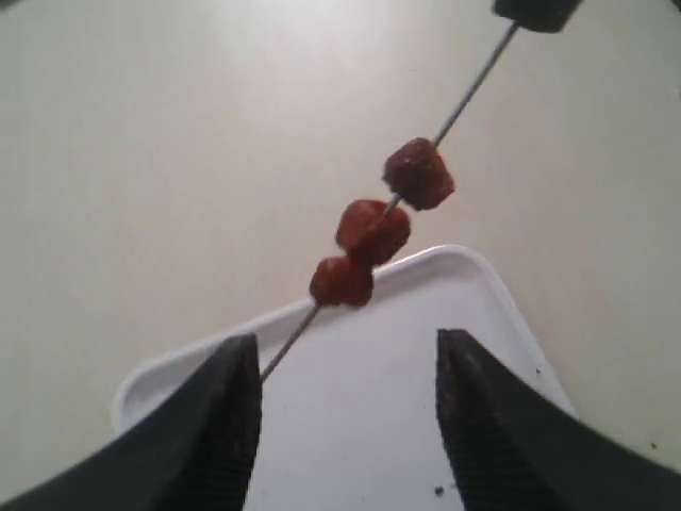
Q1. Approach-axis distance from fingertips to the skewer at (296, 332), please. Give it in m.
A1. ~0.194 m

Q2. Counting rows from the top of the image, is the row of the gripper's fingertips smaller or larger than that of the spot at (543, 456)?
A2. Smaller

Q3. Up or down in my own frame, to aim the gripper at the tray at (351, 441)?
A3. Down

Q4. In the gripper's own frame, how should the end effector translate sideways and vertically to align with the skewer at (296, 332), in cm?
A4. Left 2.9 cm, then down 10.9 cm

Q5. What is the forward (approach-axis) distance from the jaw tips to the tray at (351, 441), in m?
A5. ~0.150 m

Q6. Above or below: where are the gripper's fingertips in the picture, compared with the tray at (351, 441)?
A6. Above

